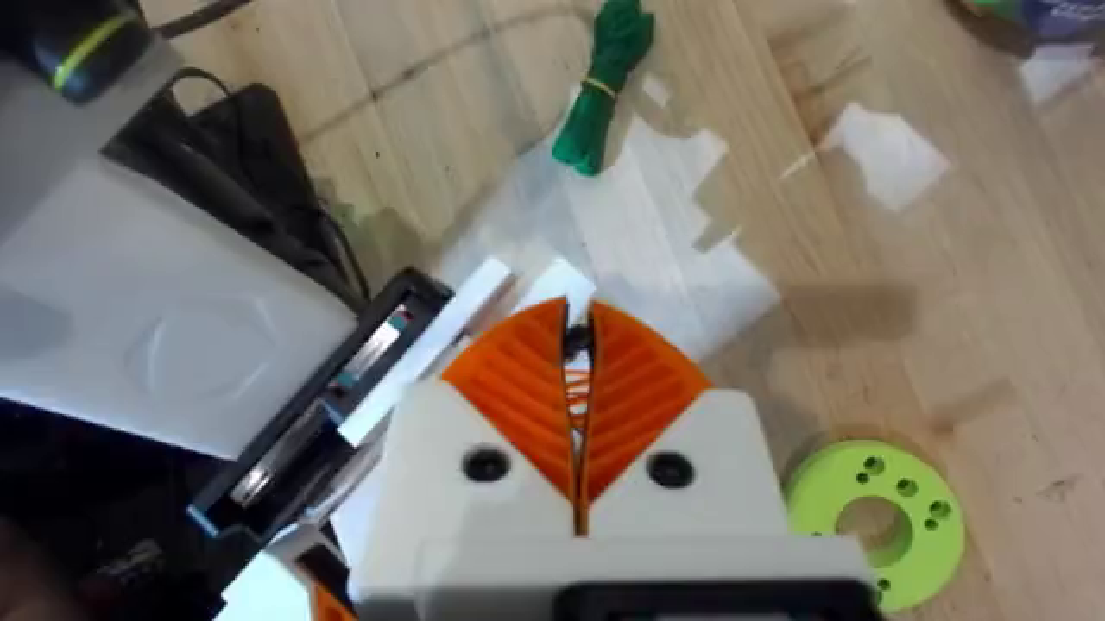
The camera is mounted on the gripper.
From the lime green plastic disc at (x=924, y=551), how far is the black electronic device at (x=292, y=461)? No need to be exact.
317 millimeters
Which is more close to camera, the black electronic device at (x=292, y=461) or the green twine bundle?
the black electronic device
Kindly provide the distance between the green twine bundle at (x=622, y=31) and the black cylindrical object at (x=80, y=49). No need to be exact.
293 millimeters
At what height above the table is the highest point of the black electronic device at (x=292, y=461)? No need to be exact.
208 millimeters
